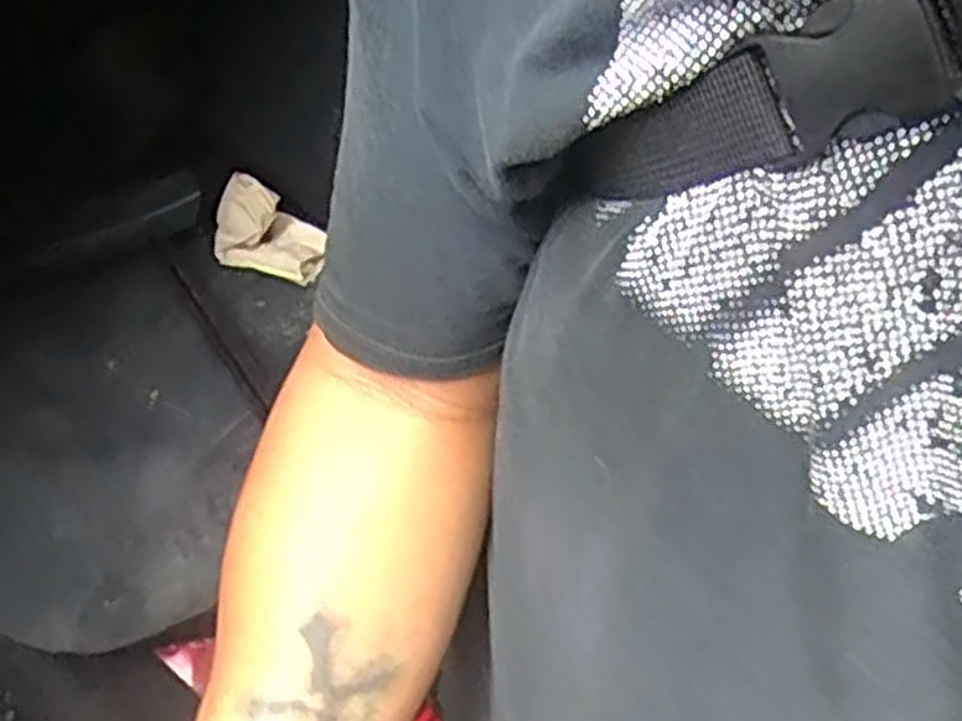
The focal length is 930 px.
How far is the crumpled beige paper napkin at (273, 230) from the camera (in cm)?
98.0
